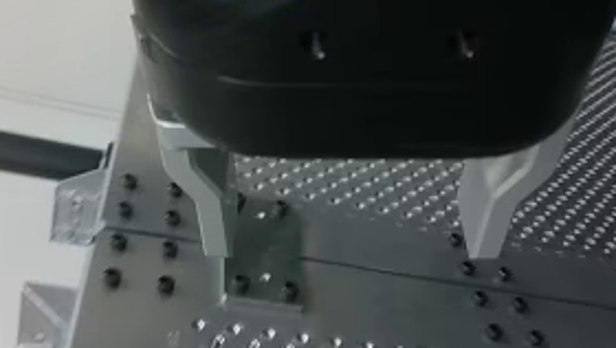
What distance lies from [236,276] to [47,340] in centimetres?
11.0

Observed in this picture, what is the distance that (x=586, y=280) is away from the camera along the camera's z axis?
515 mm

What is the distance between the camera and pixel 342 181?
0.52 m

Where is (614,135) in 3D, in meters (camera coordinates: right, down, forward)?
(0.353, -0.044, 0.777)

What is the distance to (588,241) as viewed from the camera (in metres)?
0.56

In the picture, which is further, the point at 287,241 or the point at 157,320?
the point at 287,241

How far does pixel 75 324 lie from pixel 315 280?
0.15m

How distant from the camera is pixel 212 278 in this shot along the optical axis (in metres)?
0.39

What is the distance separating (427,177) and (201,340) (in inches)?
11.19

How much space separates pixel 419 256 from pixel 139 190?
0.20 metres

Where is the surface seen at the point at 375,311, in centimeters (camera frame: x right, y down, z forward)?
(4.2, 8.6, 41.4)

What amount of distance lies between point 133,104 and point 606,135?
1.759 ft

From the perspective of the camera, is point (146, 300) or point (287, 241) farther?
point (287, 241)

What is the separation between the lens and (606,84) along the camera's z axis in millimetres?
917

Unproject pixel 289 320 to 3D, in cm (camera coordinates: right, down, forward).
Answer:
(-1.1, 8.5, 38.6)

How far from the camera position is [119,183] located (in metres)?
0.44

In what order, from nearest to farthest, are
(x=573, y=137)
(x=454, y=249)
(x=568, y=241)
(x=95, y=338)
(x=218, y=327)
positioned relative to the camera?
1. (x=95, y=338)
2. (x=218, y=327)
3. (x=454, y=249)
4. (x=568, y=241)
5. (x=573, y=137)

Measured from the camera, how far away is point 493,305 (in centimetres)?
45.5

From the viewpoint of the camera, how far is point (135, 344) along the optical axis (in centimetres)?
33.9

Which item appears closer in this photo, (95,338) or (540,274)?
(95,338)

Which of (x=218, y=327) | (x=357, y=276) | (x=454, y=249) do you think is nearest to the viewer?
(x=218, y=327)

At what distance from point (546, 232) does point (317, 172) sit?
199mm

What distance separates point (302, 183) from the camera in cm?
50.6
